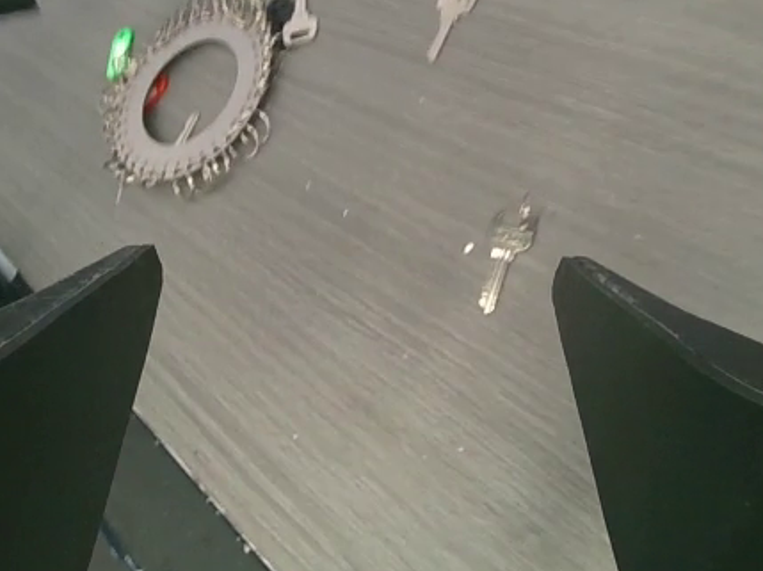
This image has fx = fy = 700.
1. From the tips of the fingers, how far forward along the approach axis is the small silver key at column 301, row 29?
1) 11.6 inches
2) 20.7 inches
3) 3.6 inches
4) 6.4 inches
1
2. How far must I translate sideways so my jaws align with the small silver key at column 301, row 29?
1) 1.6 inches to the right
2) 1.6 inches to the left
2
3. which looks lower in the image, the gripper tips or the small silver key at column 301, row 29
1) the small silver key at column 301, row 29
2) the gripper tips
2
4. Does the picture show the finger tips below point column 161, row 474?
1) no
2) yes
1
